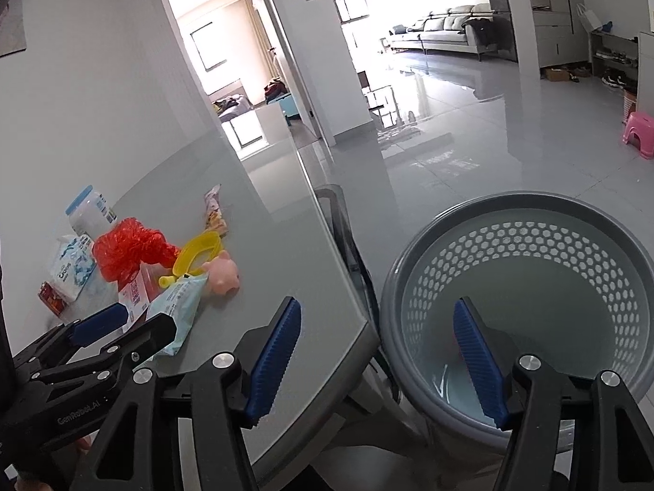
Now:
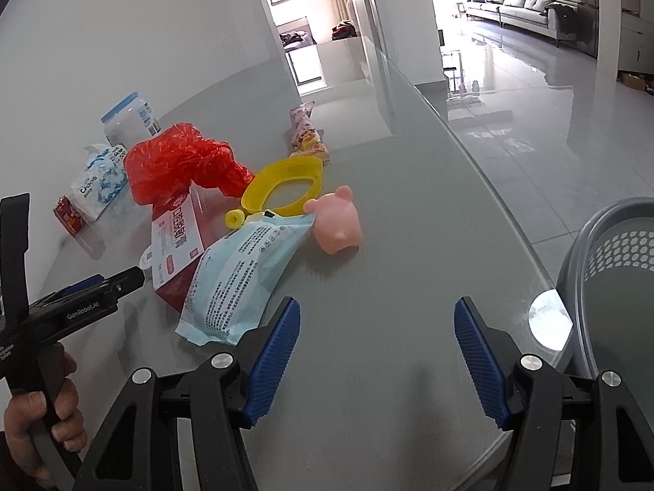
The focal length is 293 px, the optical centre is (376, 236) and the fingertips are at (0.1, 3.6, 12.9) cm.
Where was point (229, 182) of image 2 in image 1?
[164, 258]
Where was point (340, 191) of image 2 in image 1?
[221, 254]
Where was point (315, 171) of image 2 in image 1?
[216, 242]
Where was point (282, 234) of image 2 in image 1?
[190, 286]
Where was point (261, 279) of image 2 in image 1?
[181, 316]
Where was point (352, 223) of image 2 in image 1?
[229, 273]
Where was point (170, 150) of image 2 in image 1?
[122, 240]
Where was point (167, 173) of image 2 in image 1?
[123, 257]
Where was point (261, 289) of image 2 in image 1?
[183, 322]
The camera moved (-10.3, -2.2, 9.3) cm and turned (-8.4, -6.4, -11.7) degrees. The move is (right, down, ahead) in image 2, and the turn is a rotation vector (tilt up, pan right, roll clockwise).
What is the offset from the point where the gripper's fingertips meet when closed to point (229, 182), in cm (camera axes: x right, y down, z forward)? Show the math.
Same point in image 1: (164, 258)
Lens distortion: too large to triangulate
Depth by eye: about 25.4 cm
Right of the camera: about -14.2 cm
Down from the camera: about -5.2 cm
Offset = (right, down, depth) - fingertips = (-14.2, -5.2, 25.4) - (0.1, 3.6, 12.9) = (-14.3, -8.8, 12.5) cm
Between the fingers? no
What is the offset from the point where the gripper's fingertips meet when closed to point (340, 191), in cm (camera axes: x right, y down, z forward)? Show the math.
Same point in image 1: (221, 254)
Lens distortion: too large to triangulate
Depth by eye: about 19.6 cm
Right of the camera = (x - centre x) * depth / focal length = (340 - 376) * 19.6 / 293 = -2.4 cm
Down from the camera = (y - centre y) * depth / focal length = (191 - 236) * 19.6 / 293 = -3.0 cm
Offset = (right, down, depth) - fingertips = (-2.4, -3.0, 19.6) - (0.1, 3.6, 12.9) = (-2.5, -6.6, 6.7) cm
Between the fingers? no
